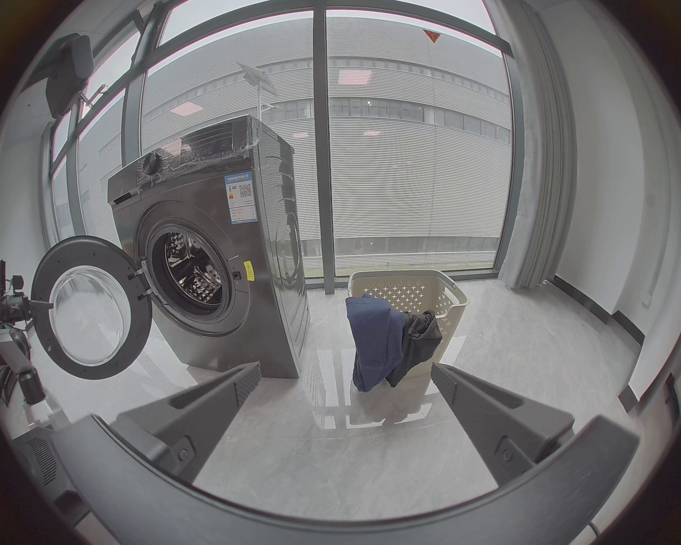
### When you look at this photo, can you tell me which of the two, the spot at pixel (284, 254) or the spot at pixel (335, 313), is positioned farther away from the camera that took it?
The spot at pixel (335, 313)

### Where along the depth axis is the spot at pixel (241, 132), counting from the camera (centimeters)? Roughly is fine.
29 centimeters

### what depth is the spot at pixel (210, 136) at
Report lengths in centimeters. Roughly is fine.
29 centimeters

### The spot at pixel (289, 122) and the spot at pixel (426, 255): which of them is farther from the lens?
The spot at pixel (426, 255)

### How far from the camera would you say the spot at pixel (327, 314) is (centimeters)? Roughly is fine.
102 centimeters

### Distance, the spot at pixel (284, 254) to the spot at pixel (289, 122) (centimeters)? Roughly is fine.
87 centimeters

